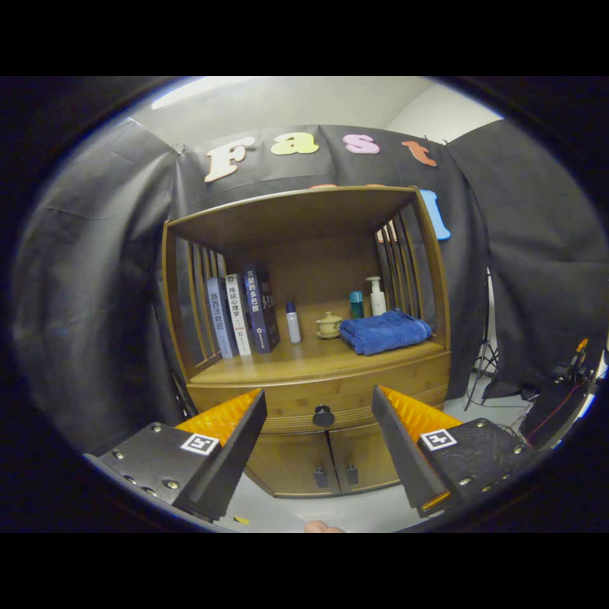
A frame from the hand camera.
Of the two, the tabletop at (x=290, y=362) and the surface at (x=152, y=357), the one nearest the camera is the tabletop at (x=290, y=362).
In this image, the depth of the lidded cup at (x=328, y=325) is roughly 648 millimetres.
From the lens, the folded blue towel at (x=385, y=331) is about 452 millimetres away.
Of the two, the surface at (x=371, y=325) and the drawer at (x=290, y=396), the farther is the surface at (x=371, y=325).
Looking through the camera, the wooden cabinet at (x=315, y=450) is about 360 millimetres away.
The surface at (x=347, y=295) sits 752 millimetres from the camera.
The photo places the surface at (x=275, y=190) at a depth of 748 millimetres.
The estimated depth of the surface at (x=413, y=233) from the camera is 759 millimetres.
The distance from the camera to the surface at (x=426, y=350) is 380 millimetres.
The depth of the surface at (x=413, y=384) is 347 millimetres.
